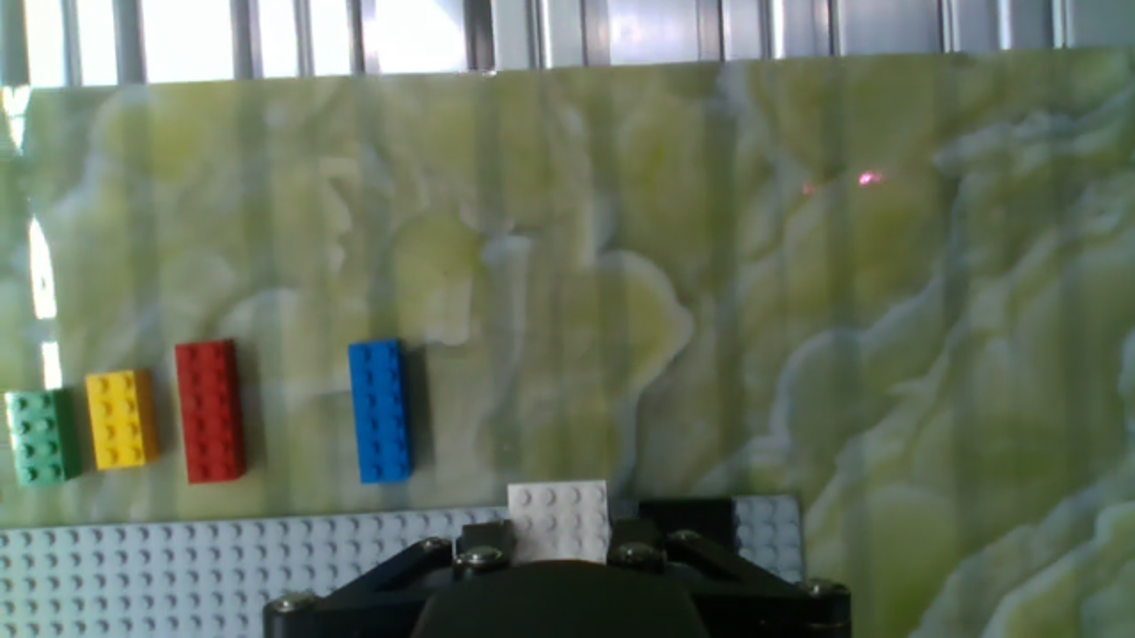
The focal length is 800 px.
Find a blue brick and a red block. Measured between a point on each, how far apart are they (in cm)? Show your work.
Blue brick: pixel (376, 357), depth: about 26.8 cm
Red block: pixel (210, 424), depth: about 26.7 cm
Offset in the image plane: about 5.9 cm
Depth offset = 26.8 - 26.7 = 0.1 cm
Straight-line distance = sqrt(offset in the image plane^2 + depth offset^2) = sqrt(5.9^2 + 0.1^2) = 5.9 cm
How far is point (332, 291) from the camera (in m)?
0.277
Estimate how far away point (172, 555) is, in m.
0.276
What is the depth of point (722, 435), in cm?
28.0
